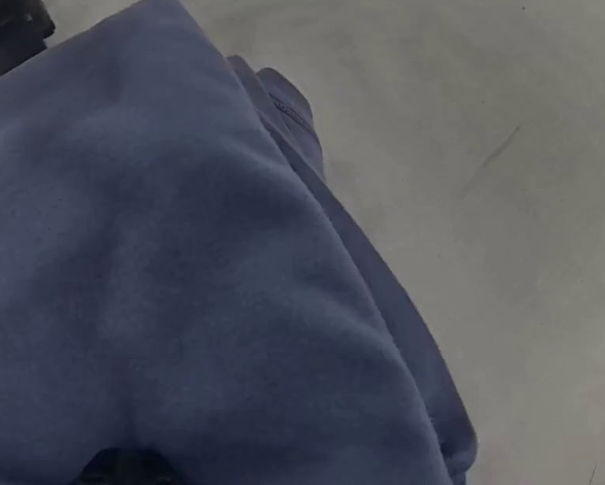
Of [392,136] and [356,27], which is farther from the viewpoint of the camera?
[356,27]

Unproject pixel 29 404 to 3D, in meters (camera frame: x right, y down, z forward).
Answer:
(-0.066, 0.042, 0.093)

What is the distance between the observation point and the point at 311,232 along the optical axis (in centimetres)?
12.2

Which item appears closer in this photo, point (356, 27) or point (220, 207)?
point (220, 207)

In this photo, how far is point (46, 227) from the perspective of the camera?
111mm

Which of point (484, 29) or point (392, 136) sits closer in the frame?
point (392, 136)

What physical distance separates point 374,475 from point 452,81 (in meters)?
0.17

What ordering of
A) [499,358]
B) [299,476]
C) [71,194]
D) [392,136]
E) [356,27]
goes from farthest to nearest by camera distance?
[356,27]
[392,136]
[499,358]
[71,194]
[299,476]

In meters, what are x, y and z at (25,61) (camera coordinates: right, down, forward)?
(-0.114, -0.083, 0.158)

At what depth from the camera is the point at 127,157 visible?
0.393 ft

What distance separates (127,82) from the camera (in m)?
0.14

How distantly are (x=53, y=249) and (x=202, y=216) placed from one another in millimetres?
43

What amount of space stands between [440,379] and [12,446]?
0.399 feet

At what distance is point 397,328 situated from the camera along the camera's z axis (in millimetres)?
129

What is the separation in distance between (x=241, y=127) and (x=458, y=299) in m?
0.09

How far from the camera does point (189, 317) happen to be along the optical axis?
10.8 cm

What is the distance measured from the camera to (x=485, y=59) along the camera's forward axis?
214 mm

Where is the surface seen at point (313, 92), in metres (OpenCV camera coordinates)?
(0.007, -0.061, 0.180)

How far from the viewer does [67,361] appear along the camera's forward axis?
3.92 inches

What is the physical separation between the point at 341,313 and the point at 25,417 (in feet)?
0.28

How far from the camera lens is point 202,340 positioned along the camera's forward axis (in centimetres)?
10.6

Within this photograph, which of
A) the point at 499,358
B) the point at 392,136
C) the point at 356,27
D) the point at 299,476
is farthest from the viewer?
the point at 356,27

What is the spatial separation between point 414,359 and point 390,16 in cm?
17.1
